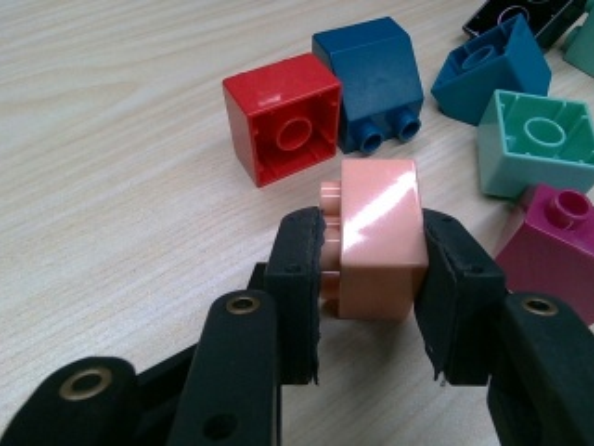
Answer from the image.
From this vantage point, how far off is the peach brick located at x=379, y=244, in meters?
I'd say 0.084 meters.
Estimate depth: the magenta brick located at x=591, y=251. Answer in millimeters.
Depth: 89 millimeters.
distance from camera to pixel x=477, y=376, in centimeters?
7.1 centimeters, roughly.
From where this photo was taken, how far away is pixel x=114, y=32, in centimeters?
Pixel x=114, y=32 sits about 19.6 centimeters away.
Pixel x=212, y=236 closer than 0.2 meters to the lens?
Yes.
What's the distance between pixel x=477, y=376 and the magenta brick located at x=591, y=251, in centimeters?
Best guess: 4.6 centimeters.
